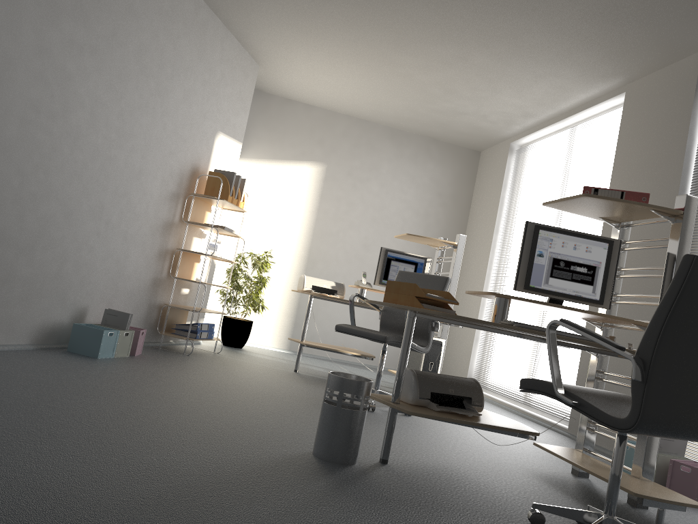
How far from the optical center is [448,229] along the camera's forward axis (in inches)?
305

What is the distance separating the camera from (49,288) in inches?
158

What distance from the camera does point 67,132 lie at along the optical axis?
391 centimetres

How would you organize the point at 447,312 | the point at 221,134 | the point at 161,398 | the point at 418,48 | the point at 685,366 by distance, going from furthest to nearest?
the point at 221,134 > the point at 418,48 > the point at 161,398 > the point at 447,312 > the point at 685,366

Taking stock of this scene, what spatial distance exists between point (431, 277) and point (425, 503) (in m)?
2.51

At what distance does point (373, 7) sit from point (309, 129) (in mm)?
2754

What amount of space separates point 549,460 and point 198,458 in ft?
7.61

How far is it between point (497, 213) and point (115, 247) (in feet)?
14.1

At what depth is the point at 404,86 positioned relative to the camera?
6.19 m

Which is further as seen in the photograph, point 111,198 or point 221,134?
point 221,134

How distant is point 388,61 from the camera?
5.66m

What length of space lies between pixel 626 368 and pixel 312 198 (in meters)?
4.12

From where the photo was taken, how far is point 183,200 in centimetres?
542

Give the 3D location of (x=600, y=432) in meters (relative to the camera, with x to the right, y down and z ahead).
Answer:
(1.38, 0.94, 3.32)

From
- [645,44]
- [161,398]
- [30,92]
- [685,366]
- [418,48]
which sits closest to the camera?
[685,366]

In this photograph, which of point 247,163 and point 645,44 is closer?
point 645,44

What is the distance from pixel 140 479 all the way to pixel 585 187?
2533mm

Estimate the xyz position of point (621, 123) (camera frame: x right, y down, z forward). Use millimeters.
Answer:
(2301, -1172, 5107)

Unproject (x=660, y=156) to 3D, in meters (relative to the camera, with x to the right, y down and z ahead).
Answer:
(2.35, -0.79, 4.56)

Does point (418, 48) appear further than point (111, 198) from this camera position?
Yes

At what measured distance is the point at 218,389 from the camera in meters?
3.82

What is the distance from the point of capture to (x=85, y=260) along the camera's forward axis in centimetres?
430

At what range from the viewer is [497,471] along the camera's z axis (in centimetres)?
311
